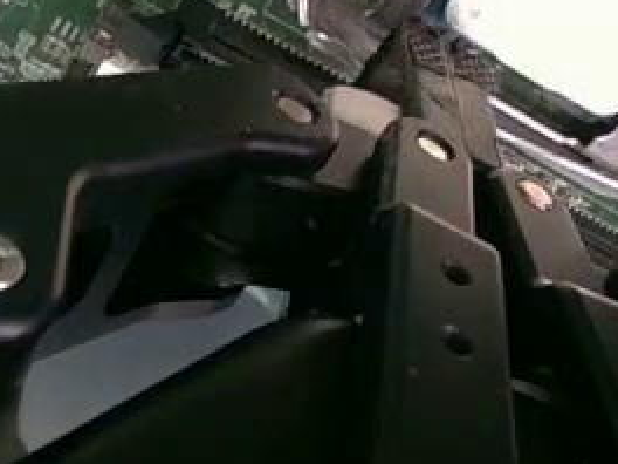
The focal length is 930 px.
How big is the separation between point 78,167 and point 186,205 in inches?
0.83

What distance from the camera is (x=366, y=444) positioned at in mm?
70

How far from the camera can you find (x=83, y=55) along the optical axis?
0.564ft

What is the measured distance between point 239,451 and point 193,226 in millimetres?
38

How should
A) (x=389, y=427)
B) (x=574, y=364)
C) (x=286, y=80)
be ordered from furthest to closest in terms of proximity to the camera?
(x=286, y=80) → (x=574, y=364) → (x=389, y=427)

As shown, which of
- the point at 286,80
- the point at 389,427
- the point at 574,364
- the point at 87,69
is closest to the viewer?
the point at 389,427

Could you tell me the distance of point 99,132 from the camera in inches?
3.56

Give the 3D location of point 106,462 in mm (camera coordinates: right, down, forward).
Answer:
(-14, 16, 67)

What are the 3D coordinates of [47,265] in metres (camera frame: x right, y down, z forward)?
(-0.020, 0.002, 0.074)

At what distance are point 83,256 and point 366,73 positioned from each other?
77 millimetres

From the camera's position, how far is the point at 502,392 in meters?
0.080

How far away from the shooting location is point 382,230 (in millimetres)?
96

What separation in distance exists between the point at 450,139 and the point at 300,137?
0.025m

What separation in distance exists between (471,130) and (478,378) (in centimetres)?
5.9

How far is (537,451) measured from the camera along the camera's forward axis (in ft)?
0.283

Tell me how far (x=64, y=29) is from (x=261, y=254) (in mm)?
83

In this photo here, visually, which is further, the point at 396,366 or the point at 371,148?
the point at 371,148

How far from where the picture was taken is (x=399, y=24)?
0.509 ft

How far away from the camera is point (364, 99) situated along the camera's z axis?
0.131m

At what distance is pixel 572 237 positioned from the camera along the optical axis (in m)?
0.118

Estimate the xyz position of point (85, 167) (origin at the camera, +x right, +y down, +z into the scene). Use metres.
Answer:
(-0.020, -0.006, 0.085)
